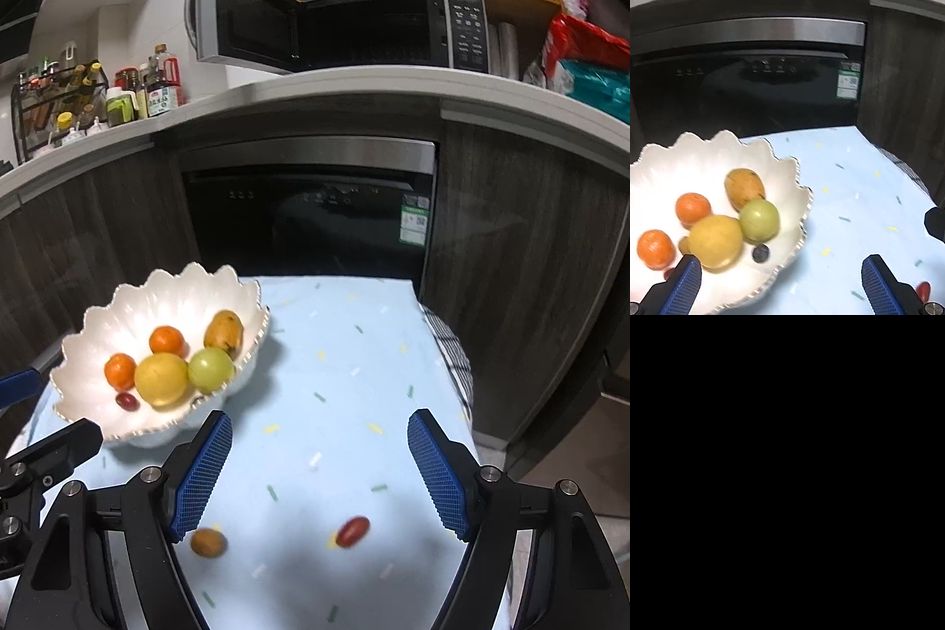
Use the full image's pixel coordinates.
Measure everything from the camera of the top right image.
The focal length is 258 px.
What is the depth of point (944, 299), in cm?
23.3
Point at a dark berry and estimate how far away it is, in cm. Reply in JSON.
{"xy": [760, 253], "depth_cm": 27.5}
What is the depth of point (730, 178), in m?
0.342
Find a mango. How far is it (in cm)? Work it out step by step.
Location: (744, 189)
Edge pixels: (726, 194), (760, 179)
Apparent size = √((760 − 726)² + (194 − 179)²) = 37 px
Actual size ≈ 4.9 cm
Distance = focal length × actual size ÷ apparent size = 258 × 4.9 ÷ 37 = 34.2 cm
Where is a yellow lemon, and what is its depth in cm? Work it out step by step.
Location: (716, 241)
Edge pixels: (704, 217), (728, 266)
Apparent size = √((728 − 704)² + (266 − 217)²) = 55 px
Actual size ≈ 5.8 cm
Distance = focal length × actual size ÷ apparent size = 258 × 5.8 ÷ 55 = 27.2 cm
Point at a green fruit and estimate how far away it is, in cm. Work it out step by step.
Location: (759, 219)
Edge pixels: (754, 199), (766, 242)
Apparent size = √((766 − 754)² + (242 − 199)²) = 45 px
Actual size ≈ 5.0 cm
Distance = focal length × actual size ÷ apparent size = 258 × 5.0 ÷ 45 = 28.7 cm
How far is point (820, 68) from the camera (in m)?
0.489
